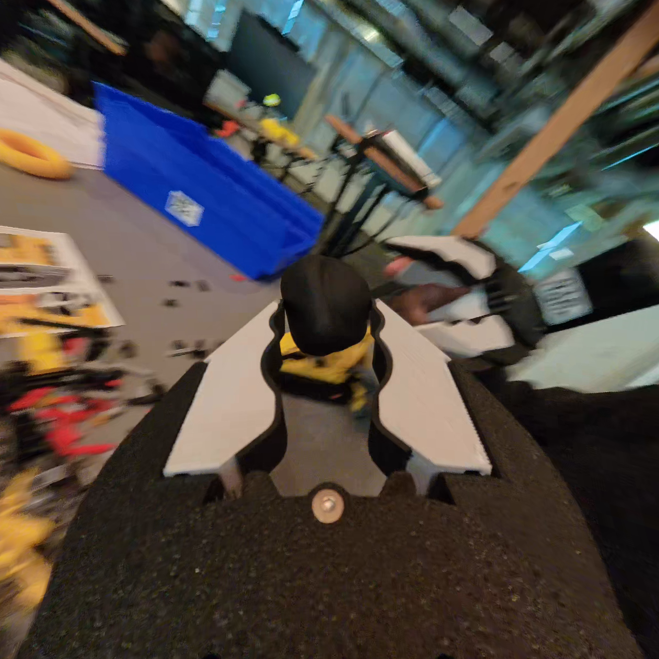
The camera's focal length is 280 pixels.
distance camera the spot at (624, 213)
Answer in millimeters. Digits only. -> 3033
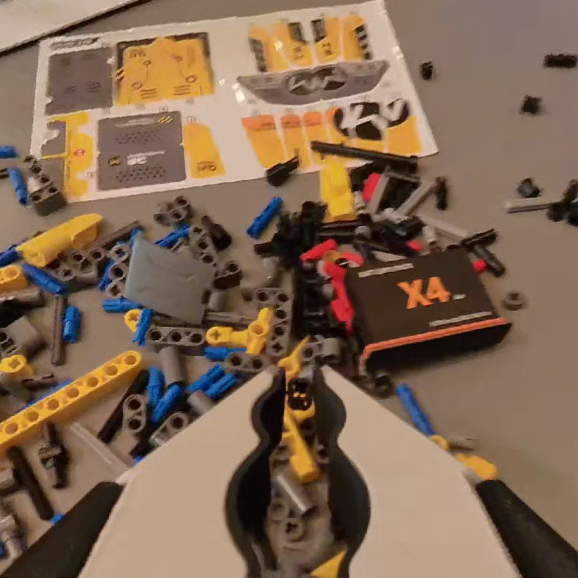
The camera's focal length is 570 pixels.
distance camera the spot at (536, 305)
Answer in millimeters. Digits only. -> 230
